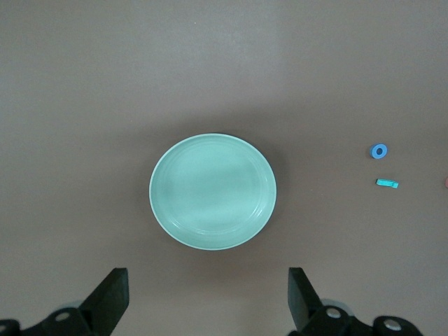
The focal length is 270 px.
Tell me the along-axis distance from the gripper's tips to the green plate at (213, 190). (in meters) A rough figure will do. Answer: Roughly 0.28 meters.
